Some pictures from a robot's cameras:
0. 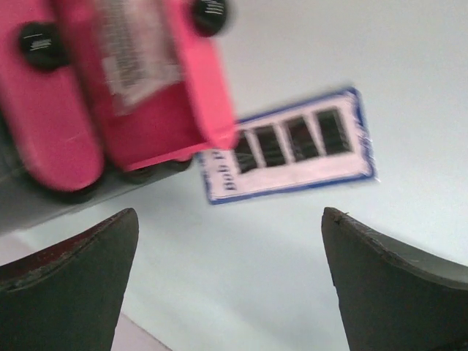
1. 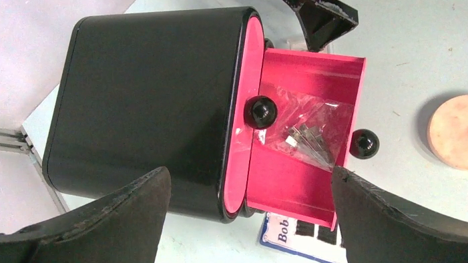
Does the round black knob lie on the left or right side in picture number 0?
left
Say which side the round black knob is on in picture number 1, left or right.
right
